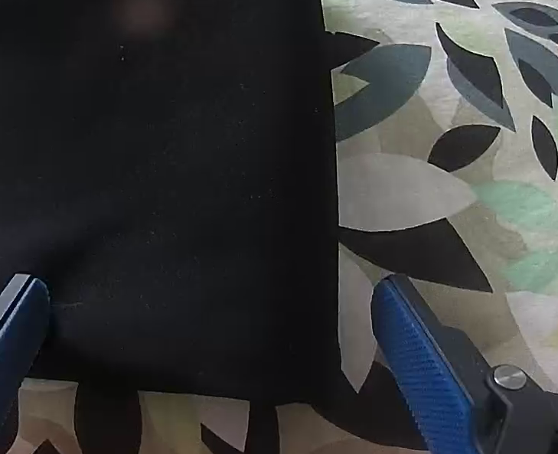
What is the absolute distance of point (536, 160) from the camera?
0.500ft

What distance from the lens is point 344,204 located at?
0.497ft

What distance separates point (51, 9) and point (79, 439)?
0.144 metres

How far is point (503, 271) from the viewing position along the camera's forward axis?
0.142 meters

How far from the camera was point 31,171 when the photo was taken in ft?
0.422

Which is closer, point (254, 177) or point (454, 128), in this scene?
point (254, 177)

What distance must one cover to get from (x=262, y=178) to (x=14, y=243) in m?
0.076

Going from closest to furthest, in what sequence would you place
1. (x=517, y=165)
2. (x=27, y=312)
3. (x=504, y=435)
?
(x=504, y=435) < (x=27, y=312) < (x=517, y=165)

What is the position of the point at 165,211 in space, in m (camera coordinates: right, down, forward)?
(-0.030, -0.004, 0.121)

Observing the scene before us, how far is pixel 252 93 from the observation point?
0.123 m

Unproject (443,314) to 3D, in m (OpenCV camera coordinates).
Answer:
(0.051, 0.028, 0.139)

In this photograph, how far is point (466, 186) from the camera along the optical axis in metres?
0.151

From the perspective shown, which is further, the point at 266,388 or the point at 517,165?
the point at 517,165

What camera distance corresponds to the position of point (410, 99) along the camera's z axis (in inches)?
6.36

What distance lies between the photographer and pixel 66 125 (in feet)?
0.427

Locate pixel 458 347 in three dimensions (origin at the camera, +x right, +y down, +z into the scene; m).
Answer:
(0.038, 0.026, 0.092)

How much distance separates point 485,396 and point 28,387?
13.2 cm

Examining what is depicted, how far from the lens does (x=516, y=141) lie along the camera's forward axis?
0.508 feet

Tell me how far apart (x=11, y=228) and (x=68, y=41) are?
0.063 m

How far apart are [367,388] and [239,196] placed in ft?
0.224

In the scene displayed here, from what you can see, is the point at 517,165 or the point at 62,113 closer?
the point at 62,113

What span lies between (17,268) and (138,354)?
4.5 centimetres

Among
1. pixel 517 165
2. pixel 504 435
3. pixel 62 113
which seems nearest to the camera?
pixel 504 435
